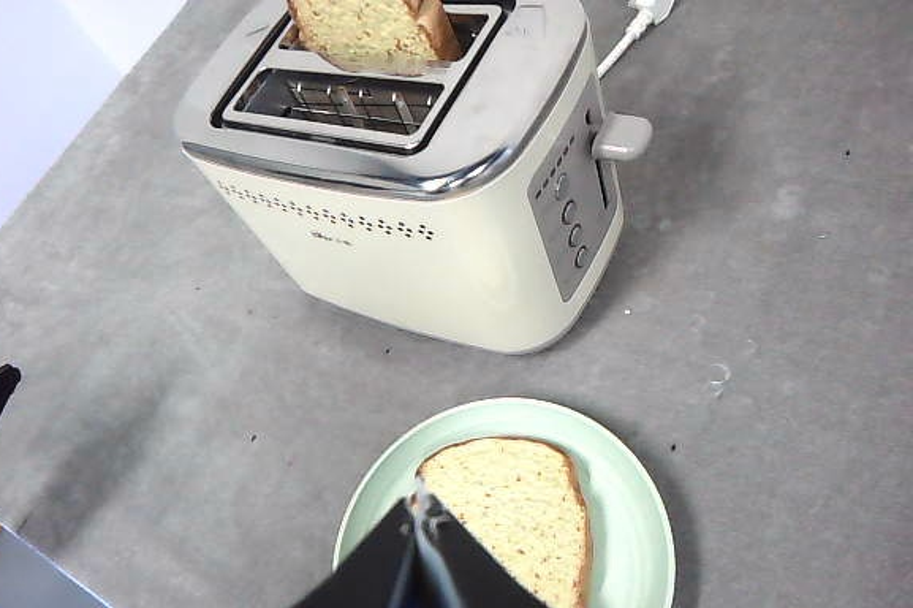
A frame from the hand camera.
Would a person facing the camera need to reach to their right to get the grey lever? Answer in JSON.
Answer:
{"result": "no"}
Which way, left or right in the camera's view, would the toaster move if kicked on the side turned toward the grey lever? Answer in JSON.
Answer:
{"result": "left"}
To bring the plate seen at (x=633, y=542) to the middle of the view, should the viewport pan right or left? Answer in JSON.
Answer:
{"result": "right"}
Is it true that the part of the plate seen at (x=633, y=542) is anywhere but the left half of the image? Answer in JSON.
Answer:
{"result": "yes"}
